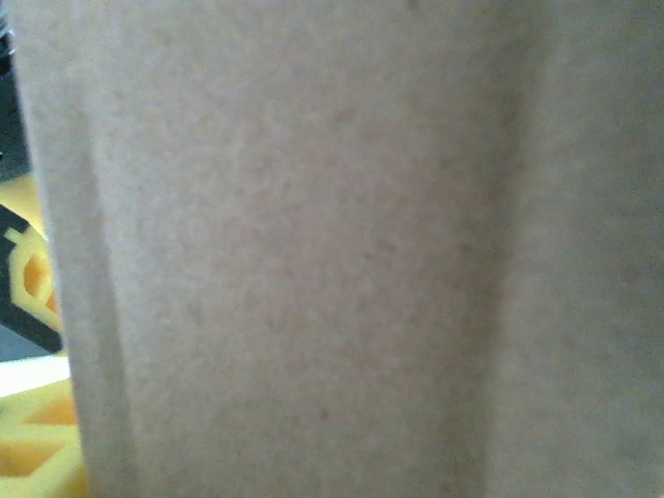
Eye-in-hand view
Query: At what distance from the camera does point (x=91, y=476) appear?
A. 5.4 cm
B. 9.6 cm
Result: A
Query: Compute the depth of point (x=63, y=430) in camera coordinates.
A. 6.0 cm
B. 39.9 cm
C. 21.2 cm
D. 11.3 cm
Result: A
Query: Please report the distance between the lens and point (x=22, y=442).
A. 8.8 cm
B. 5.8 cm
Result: B
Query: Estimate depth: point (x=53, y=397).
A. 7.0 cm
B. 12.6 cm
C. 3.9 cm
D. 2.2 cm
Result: A
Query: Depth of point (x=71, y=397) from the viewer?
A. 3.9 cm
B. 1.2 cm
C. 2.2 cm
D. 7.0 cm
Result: D
